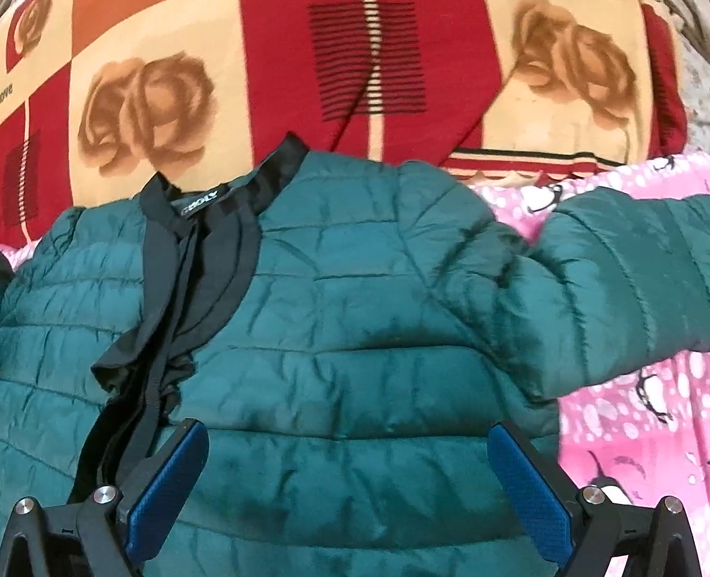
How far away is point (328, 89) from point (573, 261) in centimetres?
25.9

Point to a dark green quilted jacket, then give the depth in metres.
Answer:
(340, 322), 0.186 metres

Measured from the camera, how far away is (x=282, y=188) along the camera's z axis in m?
0.263

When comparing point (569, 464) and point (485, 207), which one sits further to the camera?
point (485, 207)

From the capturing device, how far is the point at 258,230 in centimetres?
23.8

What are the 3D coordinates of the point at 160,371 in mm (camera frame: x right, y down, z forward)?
(-103, 42, 151)

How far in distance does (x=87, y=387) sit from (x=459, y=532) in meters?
0.215

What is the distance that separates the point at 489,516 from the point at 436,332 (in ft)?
0.319

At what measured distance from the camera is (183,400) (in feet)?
0.482

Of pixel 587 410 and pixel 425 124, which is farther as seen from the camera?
pixel 425 124

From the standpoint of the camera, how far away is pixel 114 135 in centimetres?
28.6

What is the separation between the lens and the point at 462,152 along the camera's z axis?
30.1 cm

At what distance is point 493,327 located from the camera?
0.162m

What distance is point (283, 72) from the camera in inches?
10.88

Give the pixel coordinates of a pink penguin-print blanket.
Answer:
[691, 404]

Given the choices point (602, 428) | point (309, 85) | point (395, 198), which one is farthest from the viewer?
point (309, 85)

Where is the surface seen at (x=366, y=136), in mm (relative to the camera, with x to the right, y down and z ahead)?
(12, -147, 300)

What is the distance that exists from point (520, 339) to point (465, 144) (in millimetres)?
230

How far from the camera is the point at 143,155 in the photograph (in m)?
0.297
